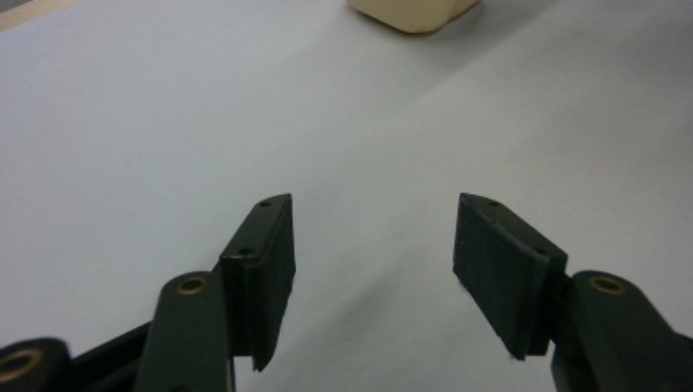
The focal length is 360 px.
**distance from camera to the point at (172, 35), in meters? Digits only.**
0.260

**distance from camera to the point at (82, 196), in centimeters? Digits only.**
18.3

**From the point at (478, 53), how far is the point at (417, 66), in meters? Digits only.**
0.039

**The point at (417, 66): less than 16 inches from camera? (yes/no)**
yes

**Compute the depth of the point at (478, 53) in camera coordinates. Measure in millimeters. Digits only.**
219

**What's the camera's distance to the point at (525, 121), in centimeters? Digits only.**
18.6

